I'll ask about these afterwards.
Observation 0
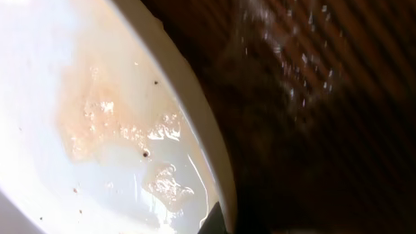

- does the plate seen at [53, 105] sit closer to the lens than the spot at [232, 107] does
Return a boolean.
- False
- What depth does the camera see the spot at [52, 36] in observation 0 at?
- 10.3cm
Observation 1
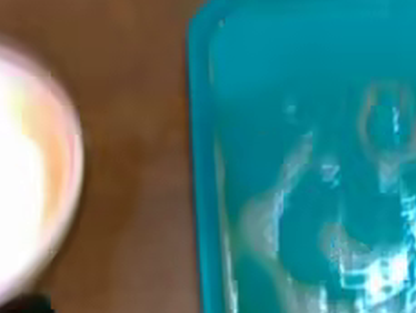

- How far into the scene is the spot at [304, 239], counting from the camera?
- 36.6cm
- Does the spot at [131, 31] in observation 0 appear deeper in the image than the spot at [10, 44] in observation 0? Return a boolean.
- False
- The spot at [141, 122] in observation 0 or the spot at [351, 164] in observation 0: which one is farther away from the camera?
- The spot at [141, 122] in observation 0
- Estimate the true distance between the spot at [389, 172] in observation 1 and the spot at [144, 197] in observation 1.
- 15.8cm
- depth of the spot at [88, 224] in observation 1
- 38.8cm
